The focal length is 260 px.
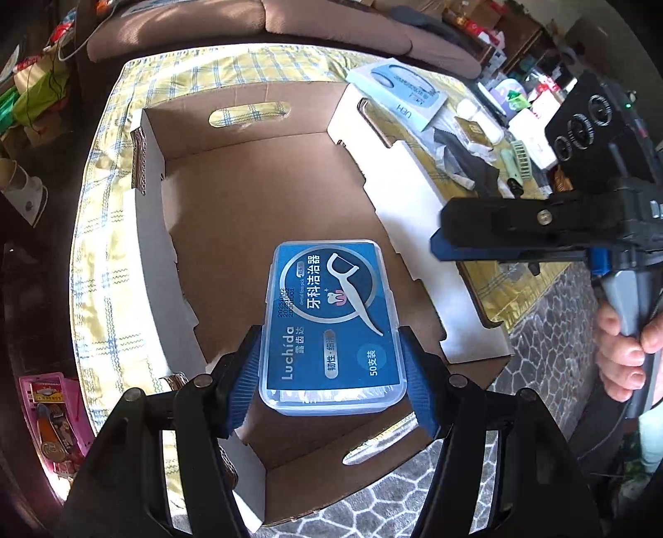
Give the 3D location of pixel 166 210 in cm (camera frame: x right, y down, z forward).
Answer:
(-12.1, -4.1, 15.8)

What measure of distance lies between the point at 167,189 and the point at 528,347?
0.411 metres

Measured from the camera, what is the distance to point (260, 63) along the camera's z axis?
0.885 ft

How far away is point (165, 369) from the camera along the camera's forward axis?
3.12 inches

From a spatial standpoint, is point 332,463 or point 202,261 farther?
point 202,261

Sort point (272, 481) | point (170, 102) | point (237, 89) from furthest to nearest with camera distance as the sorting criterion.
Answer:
point (237, 89), point (170, 102), point (272, 481)

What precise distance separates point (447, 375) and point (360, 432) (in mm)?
91

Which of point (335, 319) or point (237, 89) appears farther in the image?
point (237, 89)

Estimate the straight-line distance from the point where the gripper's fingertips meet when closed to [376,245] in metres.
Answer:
0.053

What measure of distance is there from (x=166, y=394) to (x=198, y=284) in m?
0.094

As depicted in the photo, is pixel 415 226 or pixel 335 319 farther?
pixel 415 226

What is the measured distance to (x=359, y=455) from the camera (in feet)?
0.473

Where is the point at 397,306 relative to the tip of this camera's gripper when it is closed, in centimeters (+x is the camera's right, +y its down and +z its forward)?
(5.1, -0.5, 5.7)

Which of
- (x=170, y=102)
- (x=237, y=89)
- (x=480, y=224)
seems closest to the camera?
(x=480, y=224)

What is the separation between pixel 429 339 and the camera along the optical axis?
0.608ft

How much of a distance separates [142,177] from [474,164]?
36.3cm

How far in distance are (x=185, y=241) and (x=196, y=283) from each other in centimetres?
3.2

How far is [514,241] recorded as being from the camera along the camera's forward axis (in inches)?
2.92

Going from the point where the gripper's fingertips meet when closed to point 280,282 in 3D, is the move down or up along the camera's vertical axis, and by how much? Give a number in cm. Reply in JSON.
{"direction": "up", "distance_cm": 2.7}

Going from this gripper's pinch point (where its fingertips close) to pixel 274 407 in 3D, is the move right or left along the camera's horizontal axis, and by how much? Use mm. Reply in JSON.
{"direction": "left", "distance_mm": 22}

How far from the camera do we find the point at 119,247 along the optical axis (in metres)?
0.138

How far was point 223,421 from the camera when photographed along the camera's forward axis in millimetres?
62

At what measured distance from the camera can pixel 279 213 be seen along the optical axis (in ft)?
0.609

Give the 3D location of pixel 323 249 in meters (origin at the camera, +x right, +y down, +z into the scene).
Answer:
(-0.003, -0.009, 0.133)

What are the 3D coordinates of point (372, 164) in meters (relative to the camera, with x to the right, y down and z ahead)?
(0.034, -0.080, 0.188)

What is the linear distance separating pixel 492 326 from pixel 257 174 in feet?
0.674

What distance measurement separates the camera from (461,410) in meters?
0.060
